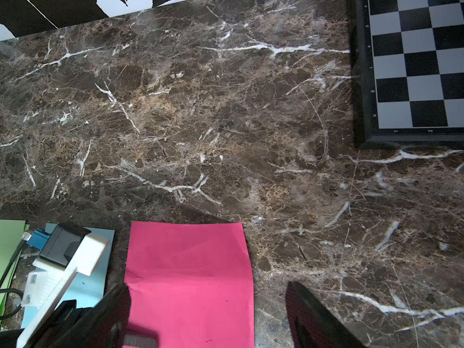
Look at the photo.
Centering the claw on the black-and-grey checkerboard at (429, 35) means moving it 282 millimetres to the right and 129 millimetres up.
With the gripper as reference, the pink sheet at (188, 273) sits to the left.
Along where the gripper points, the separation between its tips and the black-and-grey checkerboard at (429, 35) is 237 millimetres.
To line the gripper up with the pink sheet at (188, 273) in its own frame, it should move 24 millimetres to the left and 133 millimetres down.
